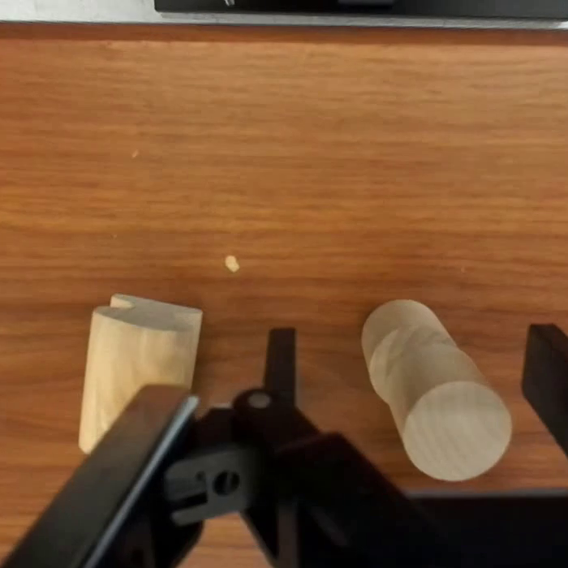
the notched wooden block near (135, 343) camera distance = 18.7 cm
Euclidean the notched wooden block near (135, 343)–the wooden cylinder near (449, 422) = 10.0 cm
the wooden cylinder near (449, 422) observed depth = 14.7 cm
